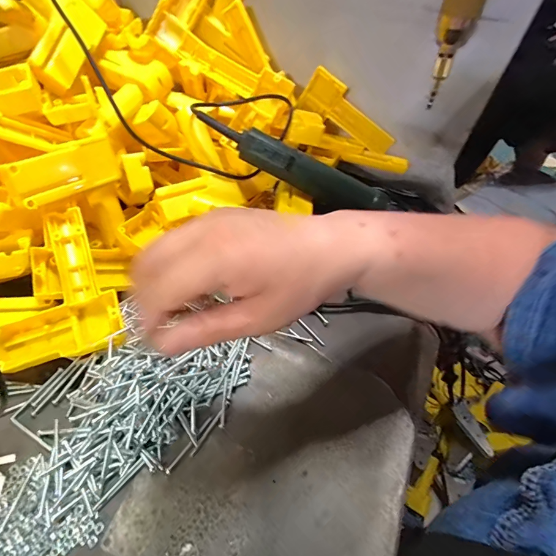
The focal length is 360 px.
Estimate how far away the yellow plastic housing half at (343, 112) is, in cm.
50.7
